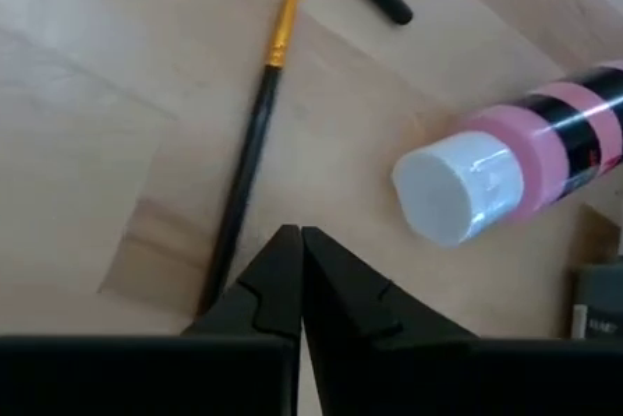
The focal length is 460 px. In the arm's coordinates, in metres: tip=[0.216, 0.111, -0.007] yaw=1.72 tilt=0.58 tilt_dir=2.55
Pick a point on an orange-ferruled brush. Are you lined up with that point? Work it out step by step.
Orange-ferruled brush: at (257, 143)
Where the gripper would land: (279, 238)
Offset right in the picture ~ -0.007 m
Offset up in the picture ~ 0.025 m
Picture right, in the arm's axes = (cos(yaw), sin(yaw)) = (cos(1.72), sin(1.72)) = (-0.149, 0.989)
Picture up, in the arm's axes = (-sin(yaw), cos(yaw)) = (-0.989, -0.149)
Move = offset right * picture right + offset up * picture up = -0.007 * (-0.149, 0.989) + 0.025 * (-0.989, -0.149) = (-0.024, -0.011) m
New position = tip + move = (0.216, 0.111) + (-0.024, -0.011) = (0.192, 0.100) m
Distance to move = sqrt((-0.024)**2 + (-0.011)**2) = 0.026 m
Lined up (within 0.02 m)? 0.026 >= 0.02, so no
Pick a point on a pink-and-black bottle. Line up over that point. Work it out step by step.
Pink-and-black bottle: at (537, 152)
Where the gripper would land: (279, 238)
Offset right in the picture ~ 0.061 m
Offset up in the picture ~ 0.023 m
Picture right, in the arm's axes = (cos(yaw), sin(yaw)) = (cos(1.72), sin(1.72)) = (-0.149, 0.989)
Picture up, in the arm's axes = (-sin(yaw), cos(yaw)) = (-0.989, -0.149)
Move = offset right * picture right + offset up * picture up = 0.061 * (-0.149, 0.989) + 0.023 * (-0.989, -0.149) = (-0.032, 0.057) m
New position = tip + move = (0.216, 0.111) + (-0.032, 0.057) = (0.184, 0.168) m
Distance to move = sqrt((-0.032)**2 + 0.057**2) = 0.065 m
Lined up already (within 0.02 m)? 0.065 >= 0.02, so no
